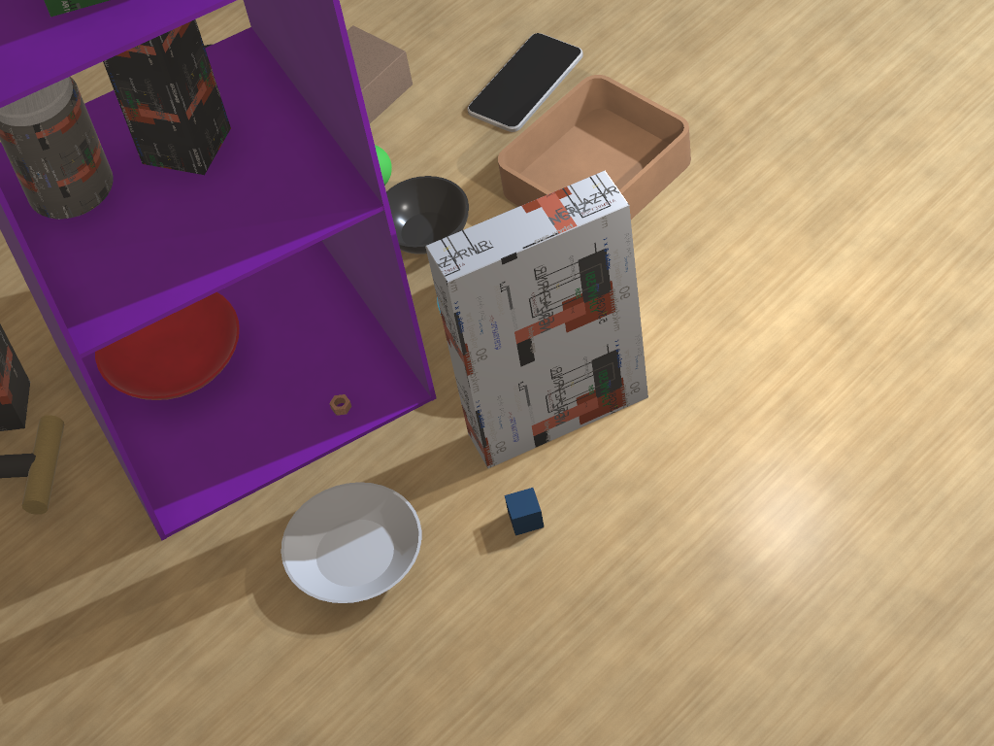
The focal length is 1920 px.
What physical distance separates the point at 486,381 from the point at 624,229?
8.16 inches

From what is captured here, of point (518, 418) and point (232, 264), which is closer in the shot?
point (232, 264)

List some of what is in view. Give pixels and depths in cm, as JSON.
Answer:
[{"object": "hammer", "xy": [37, 464], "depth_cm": 203.1}, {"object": "bowl", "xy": [426, 211], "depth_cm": 221.5}]

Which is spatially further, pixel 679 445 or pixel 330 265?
pixel 330 265

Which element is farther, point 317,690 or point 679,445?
point 679,445

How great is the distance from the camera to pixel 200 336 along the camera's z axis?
2.134 m

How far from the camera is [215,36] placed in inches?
96.48

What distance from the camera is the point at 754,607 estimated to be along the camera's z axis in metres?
1.853

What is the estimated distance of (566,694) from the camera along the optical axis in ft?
5.973

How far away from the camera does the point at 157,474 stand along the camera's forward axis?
2030 mm

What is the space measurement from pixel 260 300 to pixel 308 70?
1.306 ft

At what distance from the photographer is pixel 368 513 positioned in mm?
1965

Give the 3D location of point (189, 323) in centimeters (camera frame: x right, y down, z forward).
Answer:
(-34.2, -5.5, 214.4)

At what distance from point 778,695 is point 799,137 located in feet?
2.359

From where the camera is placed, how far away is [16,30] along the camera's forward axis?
156.2cm

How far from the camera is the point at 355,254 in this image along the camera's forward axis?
205.6 cm

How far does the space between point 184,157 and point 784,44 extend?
819 millimetres

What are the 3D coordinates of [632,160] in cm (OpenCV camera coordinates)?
(15.7, -24.5, 222.6)
